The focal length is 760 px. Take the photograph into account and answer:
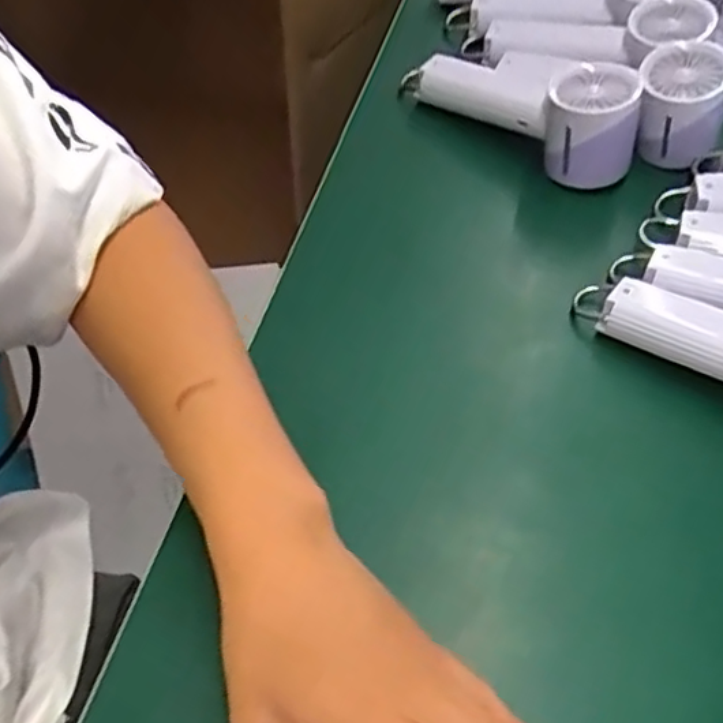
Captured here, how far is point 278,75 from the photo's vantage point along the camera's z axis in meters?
1.355

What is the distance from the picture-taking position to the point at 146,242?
1.297ft

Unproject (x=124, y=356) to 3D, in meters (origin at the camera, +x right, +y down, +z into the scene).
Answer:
(-0.117, -0.001, 0.391)

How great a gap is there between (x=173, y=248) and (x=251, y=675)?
0.217m

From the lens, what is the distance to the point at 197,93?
4.511ft

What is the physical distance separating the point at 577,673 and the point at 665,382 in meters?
0.192

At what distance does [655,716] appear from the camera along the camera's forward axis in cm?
42.7

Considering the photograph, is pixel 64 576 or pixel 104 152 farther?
pixel 64 576

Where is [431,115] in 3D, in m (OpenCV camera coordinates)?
(0.058, -0.193, 0.633)

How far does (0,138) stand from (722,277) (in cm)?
39.2

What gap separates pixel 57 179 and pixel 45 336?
93 millimetres

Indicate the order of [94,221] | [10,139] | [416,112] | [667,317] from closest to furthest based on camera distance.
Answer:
[10,139] → [94,221] → [667,317] → [416,112]

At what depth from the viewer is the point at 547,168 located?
56.8 centimetres

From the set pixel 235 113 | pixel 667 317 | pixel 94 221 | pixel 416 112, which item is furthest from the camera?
pixel 235 113

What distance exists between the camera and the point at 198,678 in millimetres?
325

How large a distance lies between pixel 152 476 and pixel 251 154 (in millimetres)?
655

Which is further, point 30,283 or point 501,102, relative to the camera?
point 501,102

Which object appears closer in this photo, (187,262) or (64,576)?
(187,262)

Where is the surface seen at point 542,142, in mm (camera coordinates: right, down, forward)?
(131, -154, 562)

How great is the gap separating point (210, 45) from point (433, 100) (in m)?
0.864

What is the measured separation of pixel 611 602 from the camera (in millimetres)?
464

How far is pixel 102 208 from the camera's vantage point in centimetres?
39.6

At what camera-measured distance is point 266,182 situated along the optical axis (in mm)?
1438
